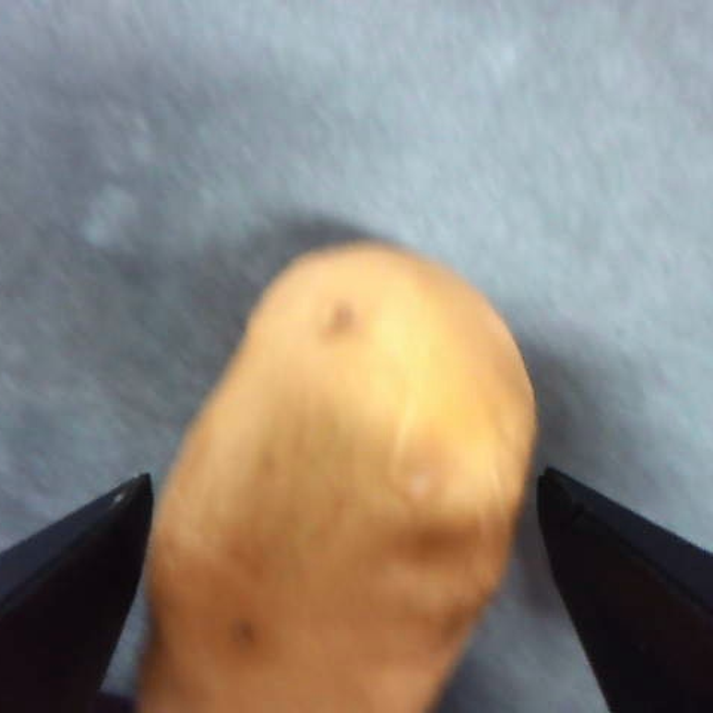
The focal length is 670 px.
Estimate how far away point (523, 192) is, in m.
0.147
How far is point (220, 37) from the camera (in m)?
0.161
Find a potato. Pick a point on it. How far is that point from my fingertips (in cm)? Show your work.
Where the fingertips would meet: at (344, 493), depth ≈ 13.3 cm
Potato: at (336, 520), depth ≈ 9.9 cm
Forward = object depth - fingertip depth = 9.9 - 13.3 = -3.4 cm
Right of the fingertips ≈ -0.1 cm
Down from the fingertips ≈ -0.3 cm
Total distance = √(forward² + right² + down²) = √((-3.4)² + (-0.1)² + (-0.3)²) = 3.4 cm
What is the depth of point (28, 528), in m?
0.169
